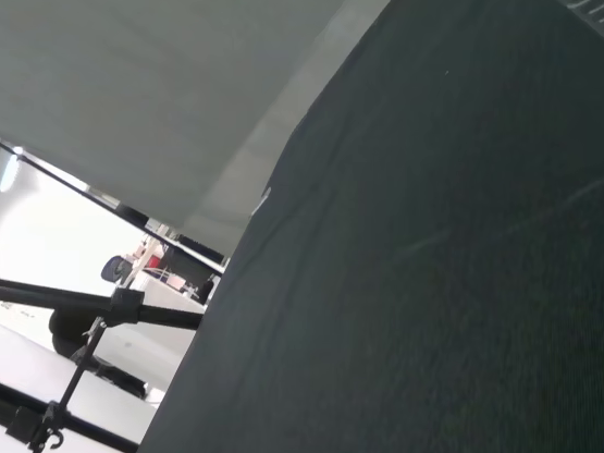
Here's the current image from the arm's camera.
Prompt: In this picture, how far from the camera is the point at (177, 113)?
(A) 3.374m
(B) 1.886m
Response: B

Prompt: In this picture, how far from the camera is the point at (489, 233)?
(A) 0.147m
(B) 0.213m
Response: B

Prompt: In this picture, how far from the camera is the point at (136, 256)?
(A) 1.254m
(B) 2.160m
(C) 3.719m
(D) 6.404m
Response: D

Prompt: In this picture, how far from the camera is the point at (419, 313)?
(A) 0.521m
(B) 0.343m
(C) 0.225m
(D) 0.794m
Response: C

